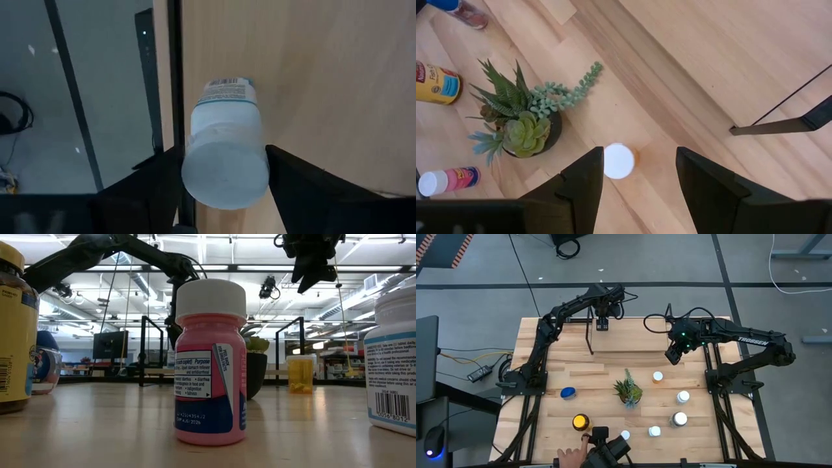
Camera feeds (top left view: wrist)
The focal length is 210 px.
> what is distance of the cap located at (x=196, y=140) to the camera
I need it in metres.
Around 0.091 metres.
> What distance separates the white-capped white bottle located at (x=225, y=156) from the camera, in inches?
Around 3.4 inches.
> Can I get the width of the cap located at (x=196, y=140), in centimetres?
Around 3.6 centimetres.
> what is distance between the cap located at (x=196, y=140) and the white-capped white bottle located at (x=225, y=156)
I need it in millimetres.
Around 14 millimetres.
